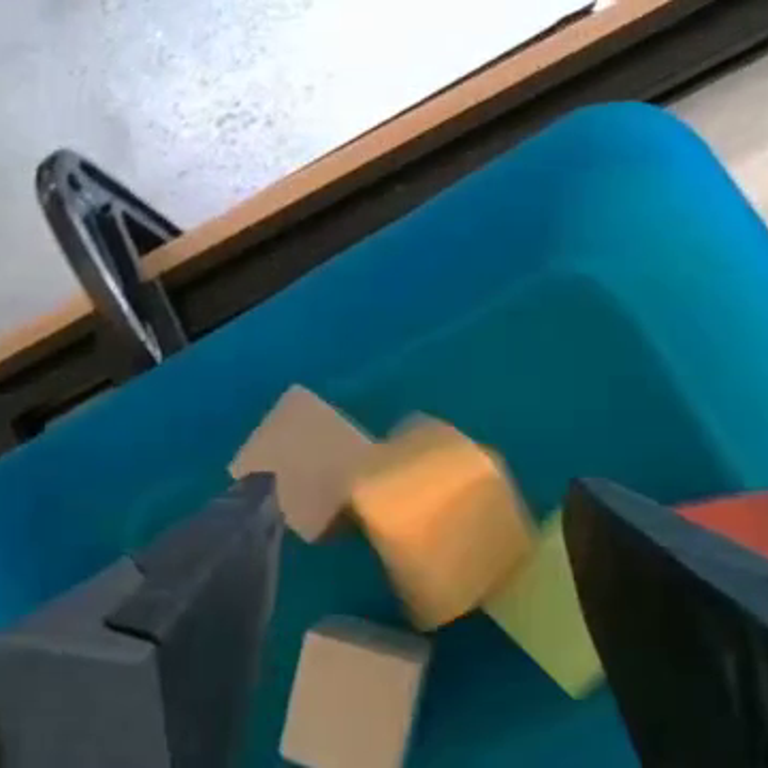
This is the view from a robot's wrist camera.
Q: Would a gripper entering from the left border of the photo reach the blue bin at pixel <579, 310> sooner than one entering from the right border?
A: no
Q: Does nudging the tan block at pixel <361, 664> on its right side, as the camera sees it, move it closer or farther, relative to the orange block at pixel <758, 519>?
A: farther
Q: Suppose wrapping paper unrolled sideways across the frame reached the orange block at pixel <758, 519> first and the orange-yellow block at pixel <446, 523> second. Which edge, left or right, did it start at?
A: right
